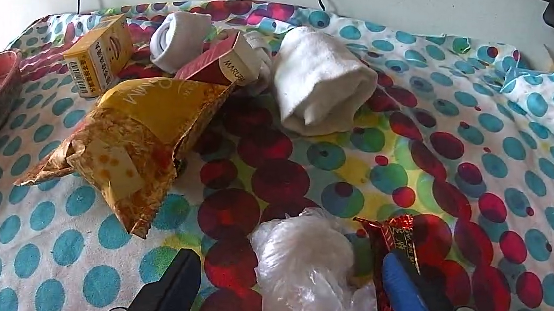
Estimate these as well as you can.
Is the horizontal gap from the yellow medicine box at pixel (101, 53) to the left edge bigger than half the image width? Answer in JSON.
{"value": "no"}
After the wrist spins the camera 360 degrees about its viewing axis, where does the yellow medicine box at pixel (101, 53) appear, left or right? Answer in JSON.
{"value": "left"}
